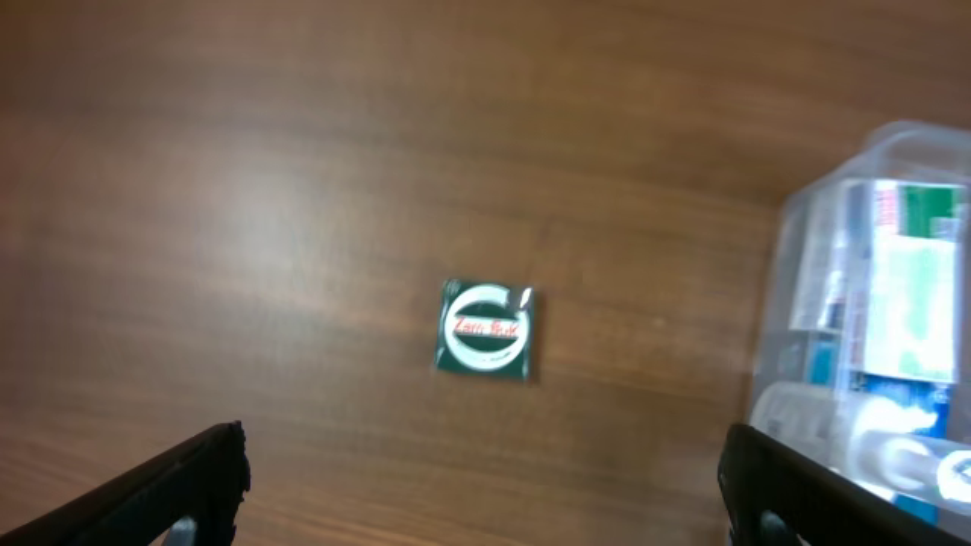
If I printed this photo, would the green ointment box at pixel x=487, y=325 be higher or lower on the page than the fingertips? higher
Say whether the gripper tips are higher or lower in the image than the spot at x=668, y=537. higher
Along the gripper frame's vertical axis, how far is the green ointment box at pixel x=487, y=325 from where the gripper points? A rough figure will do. 10 cm down
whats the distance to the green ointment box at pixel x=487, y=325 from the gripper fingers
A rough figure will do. ~24 cm
